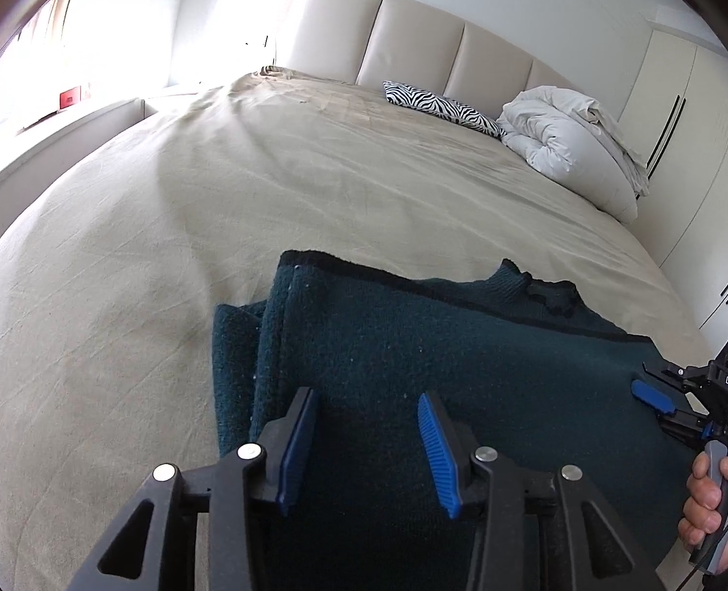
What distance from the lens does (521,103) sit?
100.5 centimetres

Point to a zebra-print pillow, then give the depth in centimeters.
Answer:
[443,105], 115.3 centimeters

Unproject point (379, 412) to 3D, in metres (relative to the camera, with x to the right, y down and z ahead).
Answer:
(0.007, 0.052, 0.127)

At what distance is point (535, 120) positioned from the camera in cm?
90.9

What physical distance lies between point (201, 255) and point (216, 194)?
0.286ft

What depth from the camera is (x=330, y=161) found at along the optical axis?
342mm

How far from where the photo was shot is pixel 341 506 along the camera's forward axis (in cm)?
9.5

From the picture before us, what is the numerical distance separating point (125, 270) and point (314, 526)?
0.176m

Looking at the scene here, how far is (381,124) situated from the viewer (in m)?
0.659

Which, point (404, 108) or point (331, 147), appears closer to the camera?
point (331, 147)

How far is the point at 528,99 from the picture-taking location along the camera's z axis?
3.366 feet

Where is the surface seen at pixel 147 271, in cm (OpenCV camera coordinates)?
(-13.3, -1.8, 14.9)

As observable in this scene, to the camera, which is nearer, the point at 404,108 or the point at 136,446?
the point at 136,446

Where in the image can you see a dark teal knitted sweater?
[414, 332]

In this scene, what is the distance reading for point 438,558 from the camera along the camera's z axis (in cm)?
8.7

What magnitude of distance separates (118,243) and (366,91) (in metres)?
1.382

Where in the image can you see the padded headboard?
[414, 34]

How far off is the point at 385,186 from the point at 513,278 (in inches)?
6.77

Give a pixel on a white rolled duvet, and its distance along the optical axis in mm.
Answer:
(561, 137), 796 mm

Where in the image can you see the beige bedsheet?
[219,200]

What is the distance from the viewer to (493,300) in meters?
0.234

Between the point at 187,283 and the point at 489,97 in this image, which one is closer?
the point at 187,283
